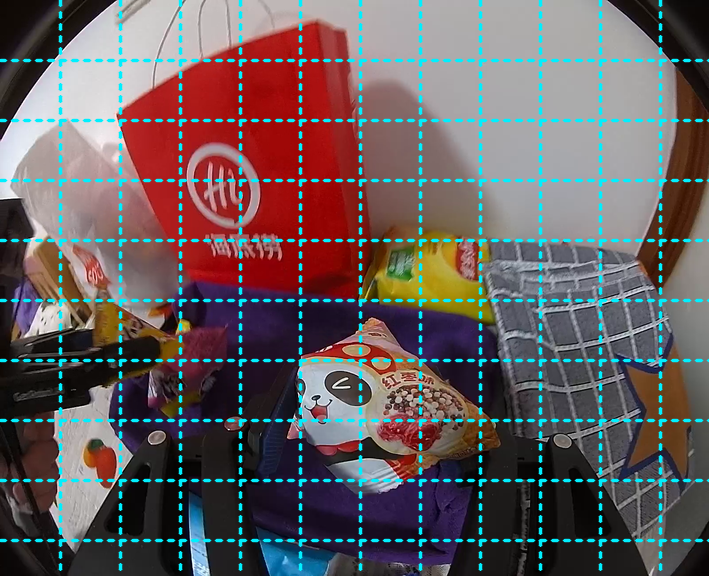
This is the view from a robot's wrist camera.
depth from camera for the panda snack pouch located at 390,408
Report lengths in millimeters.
72mm
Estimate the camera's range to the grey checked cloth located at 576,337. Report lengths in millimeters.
207mm
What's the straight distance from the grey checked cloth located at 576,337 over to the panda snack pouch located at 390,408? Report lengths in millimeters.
247mm
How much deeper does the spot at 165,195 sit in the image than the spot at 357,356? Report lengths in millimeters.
120mm
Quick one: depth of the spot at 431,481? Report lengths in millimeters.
163mm
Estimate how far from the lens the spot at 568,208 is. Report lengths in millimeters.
267mm
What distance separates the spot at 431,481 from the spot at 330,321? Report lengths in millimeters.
174mm
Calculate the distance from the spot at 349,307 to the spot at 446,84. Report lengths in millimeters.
256mm
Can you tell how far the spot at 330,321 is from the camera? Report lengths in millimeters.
269mm
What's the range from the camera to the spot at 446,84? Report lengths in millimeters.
206mm
